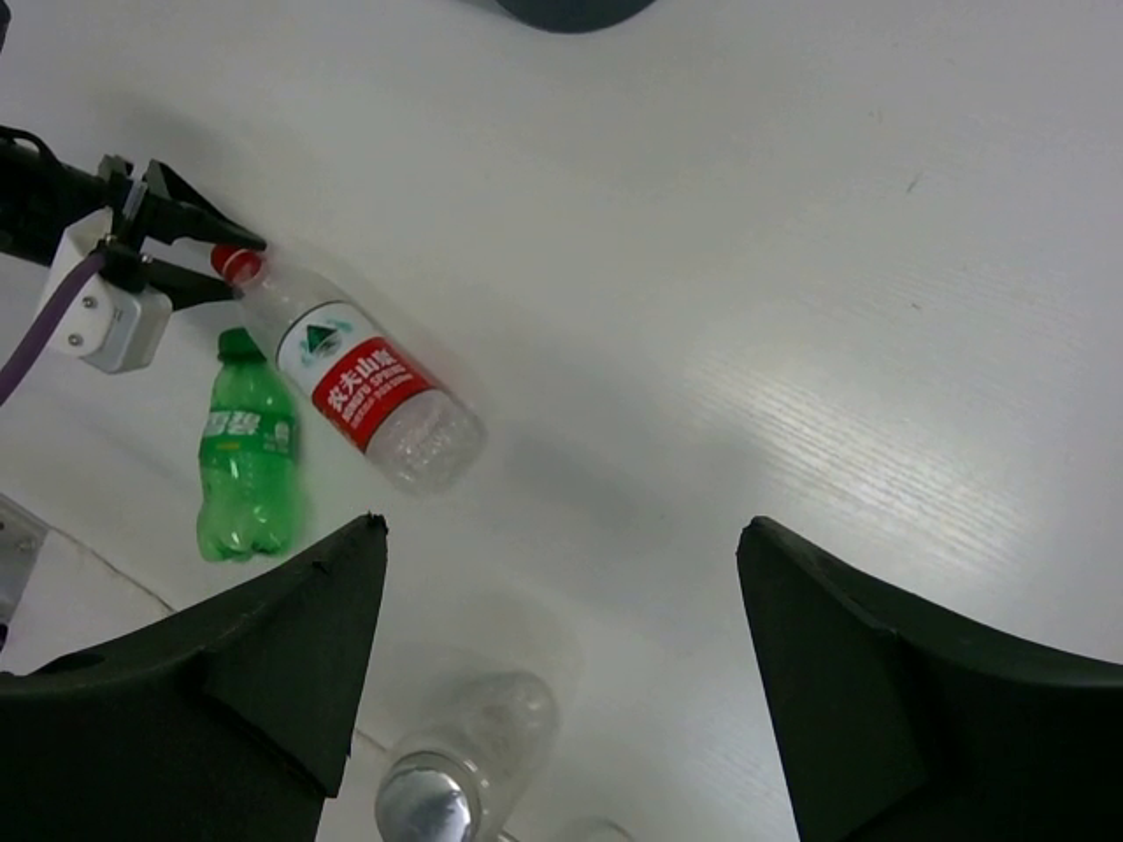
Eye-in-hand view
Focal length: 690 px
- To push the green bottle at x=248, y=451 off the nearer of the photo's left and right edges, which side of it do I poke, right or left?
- right
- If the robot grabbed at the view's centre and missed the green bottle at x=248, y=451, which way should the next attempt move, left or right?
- left
